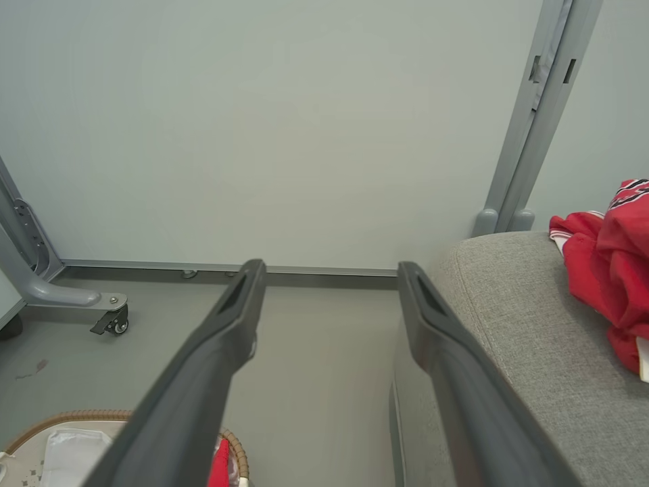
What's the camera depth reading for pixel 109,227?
70.6 centimeters.
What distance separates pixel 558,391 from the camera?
22.2 centimeters.
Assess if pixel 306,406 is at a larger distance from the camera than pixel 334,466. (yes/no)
Yes.
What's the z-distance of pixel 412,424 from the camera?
35.4 centimeters.
